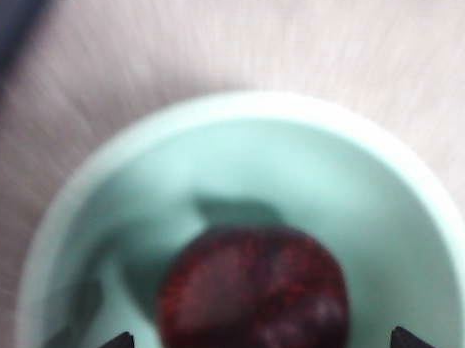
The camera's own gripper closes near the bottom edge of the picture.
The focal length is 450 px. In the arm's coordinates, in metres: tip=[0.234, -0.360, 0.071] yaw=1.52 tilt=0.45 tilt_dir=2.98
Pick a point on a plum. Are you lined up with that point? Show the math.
Plum: pixel (253, 318)
Spot straight below the gripper: (268, 342)
Error right in the image ≈ -0.004 m
Error up in the image ≈ 0.007 m
Image right, in the arm's axes = (cos(yaw), sin(yaw)) = (cos(1.52), sin(1.52)) = (0.051, 0.999)
Image up, in the arm's axes = (-sin(yaw), cos(yaw)) = (-0.999, 0.051)
Move = error right × image right + error up × image up = -0.004 × (0.051, 0.999) + 0.007 × (-0.999, 0.051) = (-0.007, -0.004) m
New position = tip + move = (0.234, -0.360) + (-0.007, -0.004) = (0.227, -0.364) m
Length of the move = √((-0.007)² + (-0.004)²) = 0.008 m
Lined up (within 0.02 m)? 0.008 < 0.02, so yes
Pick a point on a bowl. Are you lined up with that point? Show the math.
Bowl: pixel (438, 243)
Spot straight below the gripper: (268, 342)
Error right in the image ≈ 0.050 m
Error up in the image ≈ 0.027 m
Image right, in the arm's axes = (cos(yaw), sin(yaw)) = (cos(1.52), sin(1.52)) = (0.051, 0.999)
Image up, in the arm's axes = (-sin(yaw), cos(yaw)) = (-0.999, 0.051)
Move = error right × image right + error up × image up = 0.050 × (0.051, 0.999) + 0.027 × (-0.999, 0.051) = (-0.024, 0.051) m
New position = tip + move = (0.234, -0.360) + (-0.024, 0.051) = (0.210, -0.309) m
Length of the move = √((-0.024)² + 0.051²) = 0.056 m
Lined up (within 0.02 m)? 0.056 ≥ 0.02, so no
